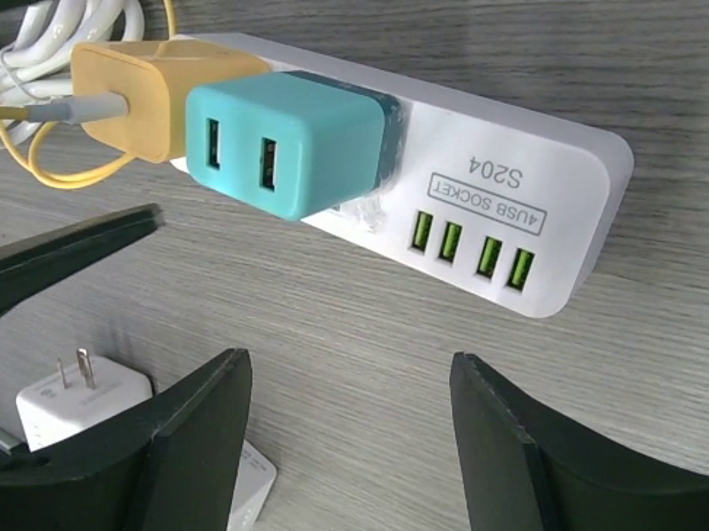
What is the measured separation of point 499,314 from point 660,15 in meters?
0.100

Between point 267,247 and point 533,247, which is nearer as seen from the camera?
point 533,247

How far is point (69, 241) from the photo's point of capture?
0.409ft

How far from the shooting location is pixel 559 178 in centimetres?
14.3

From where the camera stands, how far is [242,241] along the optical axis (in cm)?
25.8

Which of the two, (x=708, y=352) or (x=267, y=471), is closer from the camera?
(x=708, y=352)

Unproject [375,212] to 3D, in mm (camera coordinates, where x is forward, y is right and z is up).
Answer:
(176, 6, 16)

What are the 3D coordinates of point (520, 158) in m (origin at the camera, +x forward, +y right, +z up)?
(0.147, 0.042, 0.027)

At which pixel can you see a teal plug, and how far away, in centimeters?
[283, 140], 13.0 centimeters

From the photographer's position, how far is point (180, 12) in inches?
9.25

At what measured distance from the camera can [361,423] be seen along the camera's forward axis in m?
0.254

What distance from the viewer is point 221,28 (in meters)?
0.226

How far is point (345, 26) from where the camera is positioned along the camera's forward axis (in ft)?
0.645

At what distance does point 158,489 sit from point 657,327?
0.150 m

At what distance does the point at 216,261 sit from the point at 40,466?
0.674ft

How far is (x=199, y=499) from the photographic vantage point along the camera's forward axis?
0.102 m

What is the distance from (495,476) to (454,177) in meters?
0.088

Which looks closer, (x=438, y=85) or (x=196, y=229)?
(x=438, y=85)

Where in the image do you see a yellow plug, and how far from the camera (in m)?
(145, 82), 0.154 m
